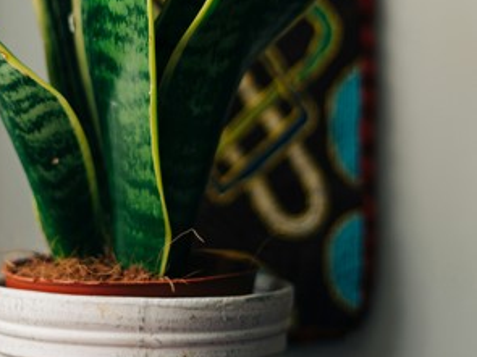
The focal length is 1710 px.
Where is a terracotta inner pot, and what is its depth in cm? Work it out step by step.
Position in the image: (189, 286)
Edges: (5, 283), (254, 280)
Size in pixels = √((254 - 5)² + (283 - 280)²) = 249 px
Actual size ≈ 11.8 cm
Distance from the camera = focal length · actual size / size in pixels = 1710 · 11.8 / 249 = 81.0 cm
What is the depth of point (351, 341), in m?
0.955
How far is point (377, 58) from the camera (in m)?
0.963
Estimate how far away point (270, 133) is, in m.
0.965
